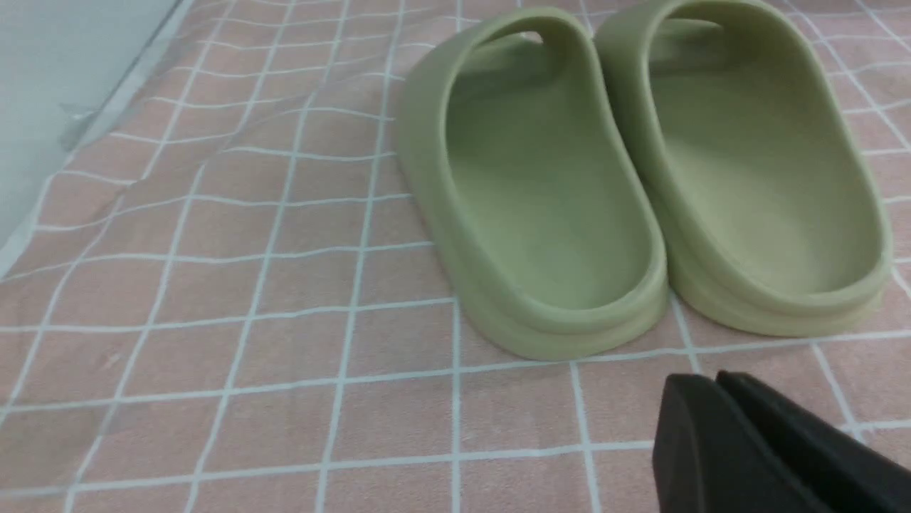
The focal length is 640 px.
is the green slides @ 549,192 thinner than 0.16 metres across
Yes.
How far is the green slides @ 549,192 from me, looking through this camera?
About 31.9 centimetres.
